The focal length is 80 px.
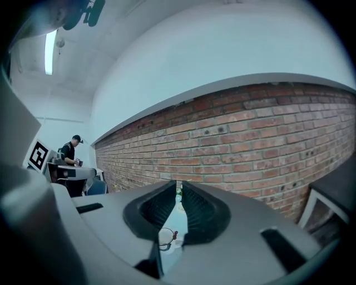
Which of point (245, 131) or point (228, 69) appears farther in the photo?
point (245, 131)

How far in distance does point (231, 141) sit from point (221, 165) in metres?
0.151

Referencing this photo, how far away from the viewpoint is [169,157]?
619mm

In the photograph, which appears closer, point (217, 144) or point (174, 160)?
point (217, 144)

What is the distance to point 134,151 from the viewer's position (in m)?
0.826

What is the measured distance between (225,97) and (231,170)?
0.434 metres

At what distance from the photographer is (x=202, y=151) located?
506 mm

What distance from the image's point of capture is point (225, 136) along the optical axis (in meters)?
0.444

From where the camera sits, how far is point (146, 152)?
2.423 feet

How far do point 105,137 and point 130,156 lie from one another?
1042 mm

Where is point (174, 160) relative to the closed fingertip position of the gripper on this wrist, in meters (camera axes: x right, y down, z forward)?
(-0.019, 0.097, 0.491)

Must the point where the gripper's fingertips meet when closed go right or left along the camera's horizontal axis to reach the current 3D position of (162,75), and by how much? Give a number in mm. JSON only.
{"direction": "left", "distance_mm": 101}

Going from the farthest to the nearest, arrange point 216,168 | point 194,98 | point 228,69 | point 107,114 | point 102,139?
point 102,139
point 107,114
point 194,98
point 216,168
point 228,69

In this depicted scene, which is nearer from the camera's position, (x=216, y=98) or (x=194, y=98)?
(x=216, y=98)

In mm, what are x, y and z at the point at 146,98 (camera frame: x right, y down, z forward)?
(-231, -303, 551)

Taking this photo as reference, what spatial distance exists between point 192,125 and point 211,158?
24.2cm

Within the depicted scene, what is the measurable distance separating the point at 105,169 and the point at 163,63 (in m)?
1.990

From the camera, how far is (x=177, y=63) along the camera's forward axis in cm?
43.4

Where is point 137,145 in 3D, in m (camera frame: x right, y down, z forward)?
(-0.423, 0.046, 0.807)

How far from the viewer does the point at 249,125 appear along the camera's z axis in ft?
1.246

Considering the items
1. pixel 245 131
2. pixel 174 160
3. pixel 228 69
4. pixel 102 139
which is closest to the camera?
pixel 228 69

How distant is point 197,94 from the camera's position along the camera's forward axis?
457mm

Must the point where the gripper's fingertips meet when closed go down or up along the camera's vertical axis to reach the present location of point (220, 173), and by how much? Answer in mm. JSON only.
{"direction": "down", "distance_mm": 143}

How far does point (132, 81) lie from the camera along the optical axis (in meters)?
0.664

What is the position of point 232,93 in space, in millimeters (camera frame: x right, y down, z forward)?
(327, -282, 416)

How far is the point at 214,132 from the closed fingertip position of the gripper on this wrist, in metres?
0.440

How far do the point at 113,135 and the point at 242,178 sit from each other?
159.7 centimetres
